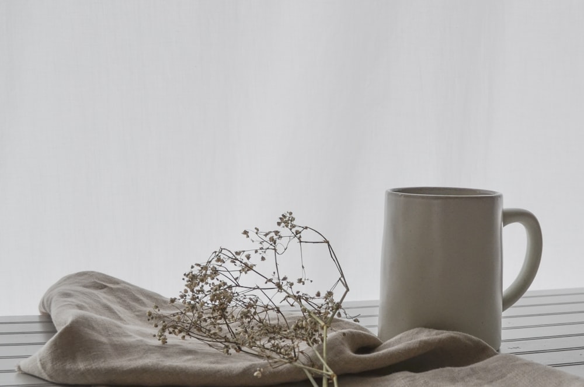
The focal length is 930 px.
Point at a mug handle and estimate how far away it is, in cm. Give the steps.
Location: (529, 254)
Opposite edges: (514, 303), (526, 210)
Size in the image = sqrt((526 - 514)**2 + (303 - 210)**2) = 94 px
Actual size ~ 7.0 cm
Distance from the camera = focal length * actual size / size in the image = 930 * 7.0 / 94 = 69.3 cm
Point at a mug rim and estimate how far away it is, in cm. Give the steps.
Location: (443, 192)
Opposite edges: (387, 190), (499, 193)
Size in the image = sqrt((499 - 387)**2 + (193 - 190)**2) = 112 px
Actual size ~ 8.6 cm
Distance from the camera = focal length * actual size / size in the image = 930 * 8.6 / 112 = 71.4 cm
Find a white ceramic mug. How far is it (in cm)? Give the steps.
Location: (450, 261)
Opposite edges: (380, 338), (501, 195)
Size in the image = sqrt((501 - 380)**2 + (338 - 195)**2) = 187 px
Actual size ~ 13.2 cm
Distance from the camera = focal length * actual size / size in the image = 930 * 13.2 / 187 = 65.6 cm
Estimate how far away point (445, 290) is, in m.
0.651
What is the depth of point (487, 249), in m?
0.655
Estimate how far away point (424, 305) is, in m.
0.657
